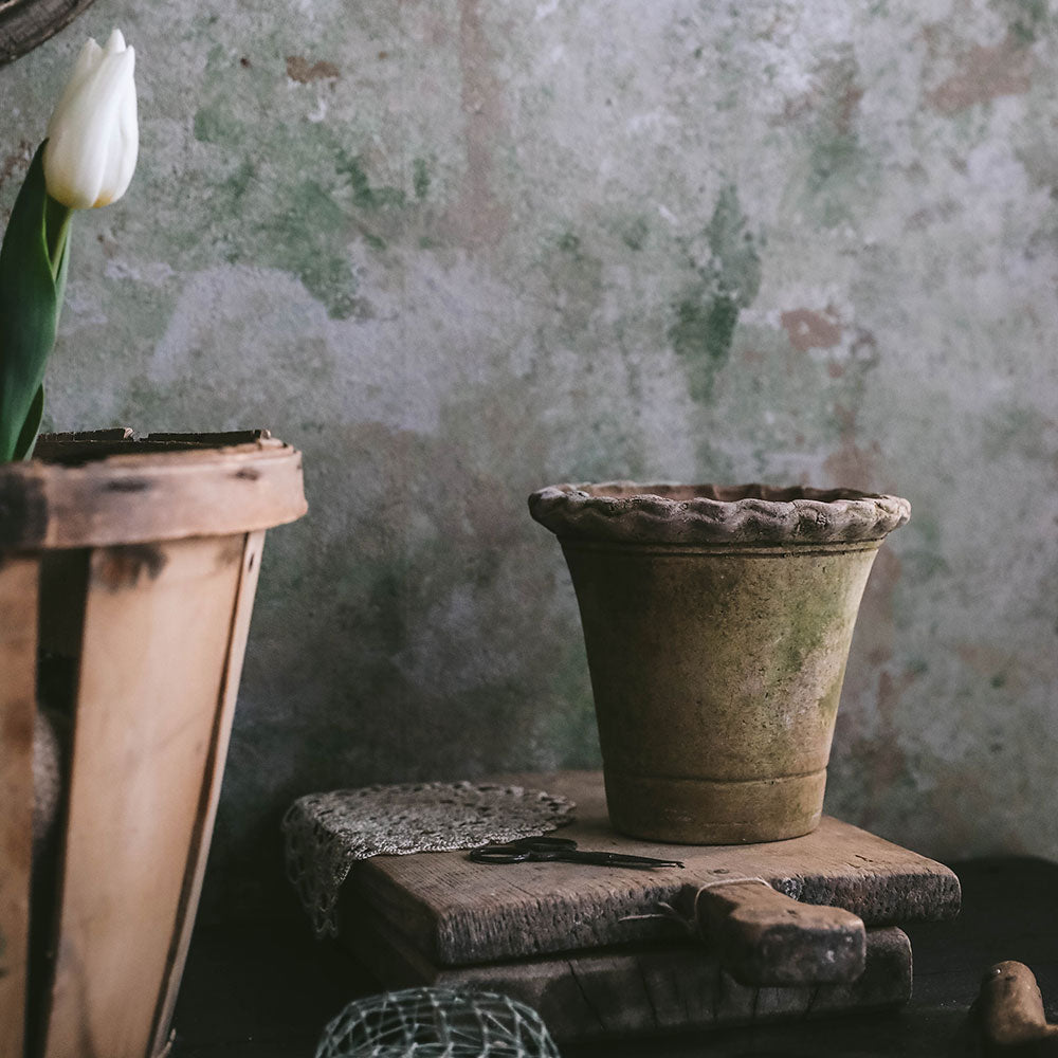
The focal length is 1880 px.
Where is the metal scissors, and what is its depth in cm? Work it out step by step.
Position in the image: (559, 854)
Edges: (472, 850), (681, 864)
Span in pixels = √((681 - 472)² + (864 - 850)²) = 209 px
True span ≈ 10.0 cm
Distance = focal length · true span / span in pixels = 1880 · 10.0 / 209 = 90.0 cm
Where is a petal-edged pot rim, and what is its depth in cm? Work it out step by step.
Position in the image: (716, 513)
Edges: (529, 510), (907, 516)
Span in pixels = √((907 - 529)² + (516 - 510)²) = 378 px
True span ≈ 17.9 cm
Distance = focal length · true span / span in pixels = 1880 · 17.9 / 378 = 89.0 cm
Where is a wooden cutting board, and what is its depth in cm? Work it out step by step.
Position in the image: (610, 895)
Edges: (344, 904), (953, 874)
Span in pixels = √((953 - 344)² + (904 - 874)²) = 610 px
True span ≈ 28.1 cm
Distance = focal length · true span / span in pixels = 1880 · 28.1 / 610 = 86.6 cm
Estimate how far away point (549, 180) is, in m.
1.06
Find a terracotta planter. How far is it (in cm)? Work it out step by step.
Position in the image: (716, 644)
Edges: (713, 486), (716, 841)
Span in pixels = √((716 - 713)² + (841 - 486)²) = 355 px
True span ≈ 17.3 cm
Distance = focal length · true span / span in pixels = 1880 · 17.3 / 355 = 91.6 cm
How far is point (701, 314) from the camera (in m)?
1.09
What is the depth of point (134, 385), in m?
0.99
